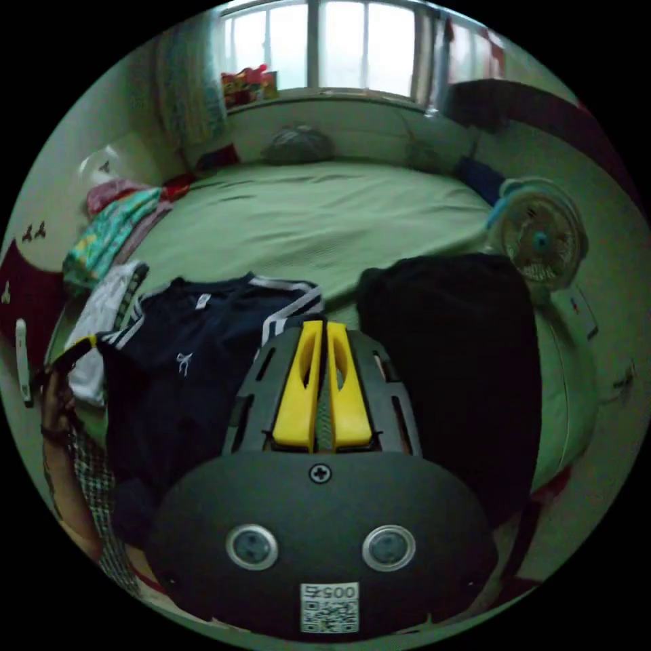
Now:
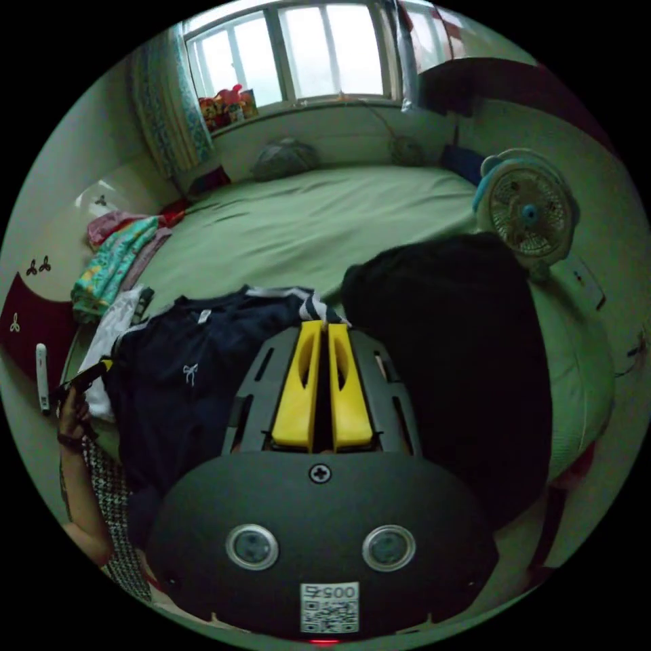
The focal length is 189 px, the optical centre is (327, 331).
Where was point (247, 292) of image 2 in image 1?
[251, 281]
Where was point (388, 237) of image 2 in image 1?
[400, 242]
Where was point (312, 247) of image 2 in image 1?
[322, 242]
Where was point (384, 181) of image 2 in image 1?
[398, 183]
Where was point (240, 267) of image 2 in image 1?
[244, 253]
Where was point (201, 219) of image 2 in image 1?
[205, 197]
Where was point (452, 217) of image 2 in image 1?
[463, 230]
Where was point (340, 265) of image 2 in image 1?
[349, 264]
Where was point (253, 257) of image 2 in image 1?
[258, 244]
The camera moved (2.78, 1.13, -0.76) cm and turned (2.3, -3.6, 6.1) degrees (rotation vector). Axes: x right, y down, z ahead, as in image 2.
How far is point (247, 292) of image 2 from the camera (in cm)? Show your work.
Match in image 1: (251, 281)
Lens distortion: small
With the camera's turn undone = (251, 281) rotated by (-2.3, 3.6, -6.1) degrees = (261, 298)
Parallax in x = 261 − 247 = 14 px
Pixels from centre = 261 − 327 = -66 px
Depth = (focal length × move right − pixels from centre × move ahead) / parallax = (189 × 2.78 − (-66) × (-0.76)) / 14 = (525.42 − 50.16) / 14 = 475.26 / 14 = 33.9 cm
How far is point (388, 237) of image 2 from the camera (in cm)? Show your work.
Match in image 1: (400, 242)
Lens distortion: too large to triangulate
Estimated depth ≈ 40.5 cm
